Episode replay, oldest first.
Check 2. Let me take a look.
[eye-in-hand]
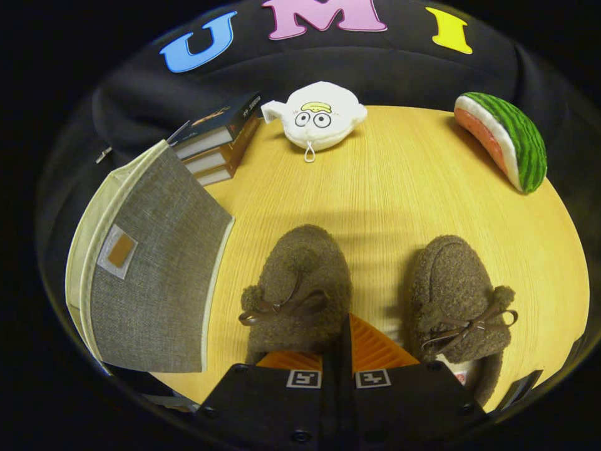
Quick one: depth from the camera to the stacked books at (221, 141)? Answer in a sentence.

Its depth is about 31.1 centimetres.

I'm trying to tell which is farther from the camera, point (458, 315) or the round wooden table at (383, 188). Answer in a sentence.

The round wooden table at (383, 188) is more distant.

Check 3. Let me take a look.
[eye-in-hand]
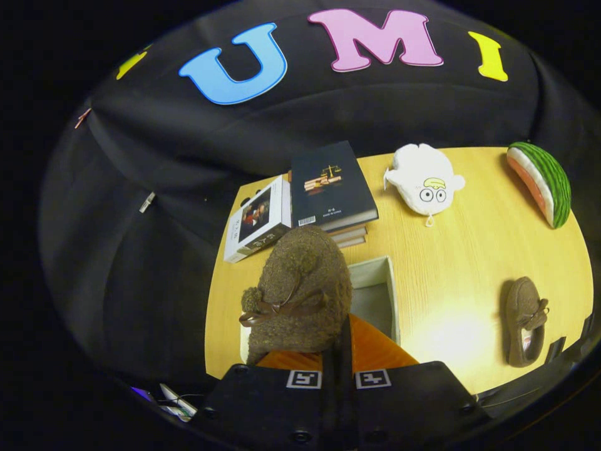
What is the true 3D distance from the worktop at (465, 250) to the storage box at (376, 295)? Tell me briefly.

22.8 centimetres or so.

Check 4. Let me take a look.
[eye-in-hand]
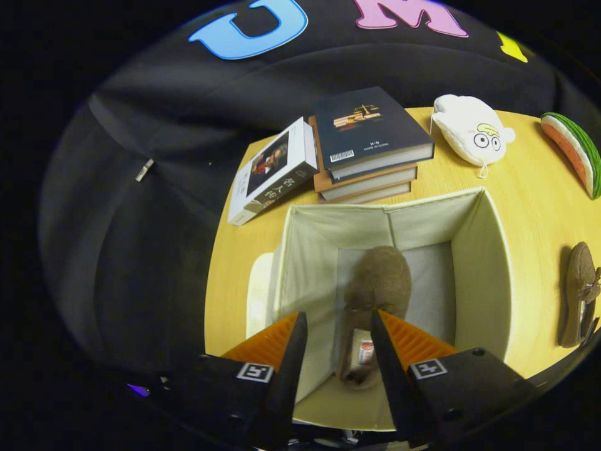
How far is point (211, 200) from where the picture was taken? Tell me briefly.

Around 90.7 centimetres.

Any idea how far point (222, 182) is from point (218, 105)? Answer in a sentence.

I get 40.5 centimetres.

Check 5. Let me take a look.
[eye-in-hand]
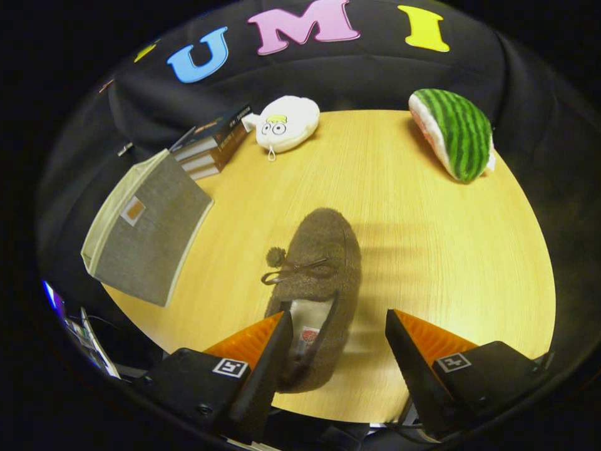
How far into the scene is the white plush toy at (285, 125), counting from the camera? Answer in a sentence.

It's roughly 40.4 centimetres from the lens.

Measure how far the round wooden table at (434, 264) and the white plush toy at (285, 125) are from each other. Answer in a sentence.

I'd say 41.9 centimetres.

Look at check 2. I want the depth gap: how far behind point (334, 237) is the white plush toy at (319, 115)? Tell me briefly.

5.1 centimetres behind.

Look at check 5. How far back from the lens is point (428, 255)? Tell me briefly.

22.2 centimetres from the camera.

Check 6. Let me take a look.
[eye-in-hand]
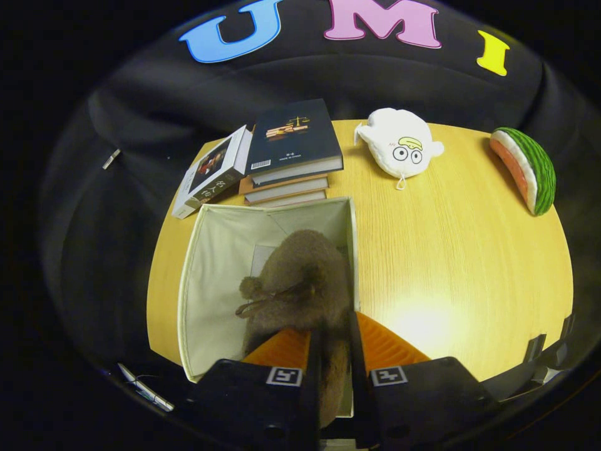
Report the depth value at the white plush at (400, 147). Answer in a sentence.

It's about 33.4 centimetres away.

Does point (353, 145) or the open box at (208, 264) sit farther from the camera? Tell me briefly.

Point (353, 145), I'd say.

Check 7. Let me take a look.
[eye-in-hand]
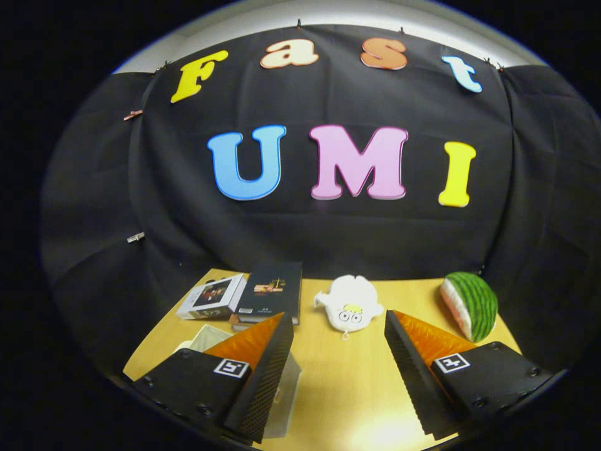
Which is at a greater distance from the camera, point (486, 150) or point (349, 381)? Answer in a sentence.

That would be point (486, 150).

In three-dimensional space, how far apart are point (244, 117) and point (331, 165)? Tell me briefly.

42.9 centimetres or so.

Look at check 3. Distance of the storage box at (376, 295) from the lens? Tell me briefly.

35.7 centimetres from the camera.

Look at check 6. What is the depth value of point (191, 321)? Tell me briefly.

Somewhere near 20.7 centimetres.

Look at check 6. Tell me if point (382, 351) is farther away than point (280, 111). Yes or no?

No.

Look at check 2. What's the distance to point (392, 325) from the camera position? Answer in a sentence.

The camera is 16.7 centimetres from point (392, 325).

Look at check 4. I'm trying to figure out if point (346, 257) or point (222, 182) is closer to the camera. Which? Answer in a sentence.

Point (346, 257) is in front.

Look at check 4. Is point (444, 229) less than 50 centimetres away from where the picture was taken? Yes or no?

Yes.

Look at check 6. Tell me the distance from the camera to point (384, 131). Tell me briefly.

Somewhere near 34.7 centimetres.

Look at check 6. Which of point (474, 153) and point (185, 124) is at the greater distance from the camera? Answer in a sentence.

My answer is point (185, 124).

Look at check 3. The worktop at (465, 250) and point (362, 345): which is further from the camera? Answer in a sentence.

The more distant is the worktop at (465, 250).

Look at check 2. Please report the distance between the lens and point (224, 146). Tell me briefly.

Approximately 32.9 centimetres.

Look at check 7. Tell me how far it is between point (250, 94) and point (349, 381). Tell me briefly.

Looks like 112.4 centimetres.

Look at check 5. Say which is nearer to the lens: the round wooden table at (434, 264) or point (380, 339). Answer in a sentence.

That would be point (380, 339).

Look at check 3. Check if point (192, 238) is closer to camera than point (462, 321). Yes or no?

No.

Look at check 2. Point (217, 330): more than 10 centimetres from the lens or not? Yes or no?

Yes.

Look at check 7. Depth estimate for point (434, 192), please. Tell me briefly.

Roughly 68.9 centimetres.

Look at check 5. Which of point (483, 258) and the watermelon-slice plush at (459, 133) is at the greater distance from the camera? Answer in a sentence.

It's the watermelon-slice plush at (459, 133).

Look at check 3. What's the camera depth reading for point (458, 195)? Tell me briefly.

Somewhere near 40.6 centimetres.

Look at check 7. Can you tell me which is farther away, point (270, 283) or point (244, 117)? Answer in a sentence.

I think point (244, 117).

